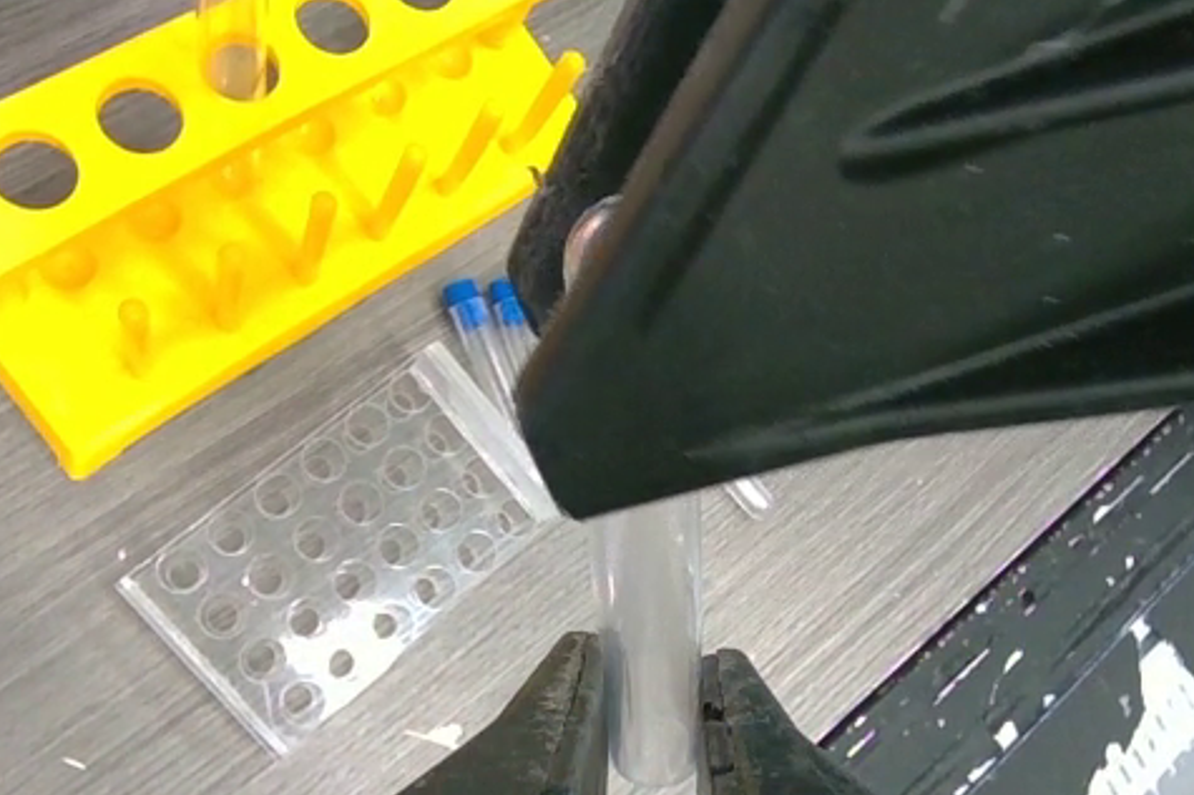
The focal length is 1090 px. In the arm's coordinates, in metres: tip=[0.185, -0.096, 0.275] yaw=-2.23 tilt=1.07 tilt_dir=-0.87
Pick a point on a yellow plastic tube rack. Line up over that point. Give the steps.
Yellow plastic tube rack: pixel (126, 288)
Going straight down, the gripper lands at: (390, 682)
Gap right in the picture ~ -0.094 m
Gap up in the picture ~ 0.130 m
Picture right, in the arm's axes = (cos(yaw), sin(yaw)) = (cos(-2.23), sin(-2.23)) = (-0.612, -0.790)
Picture up, in the arm's axes = (-sin(yaw), cos(yaw)) = (0.790, -0.612)
Move = gap right * picture right + gap up * picture up = -0.094 * (-0.612, -0.790) + 0.130 * (0.790, -0.612) = (0.160, -0.005) m
Target = tip + move = (0.185, -0.096) + (0.160, -0.005) = (0.345, -0.101) m
Length of the move = sqrt(0.160**2 + (-0.005)**2) = 0.160 m
Lined up already (within 0.02 m)? 0.160 >= 0.02, so no
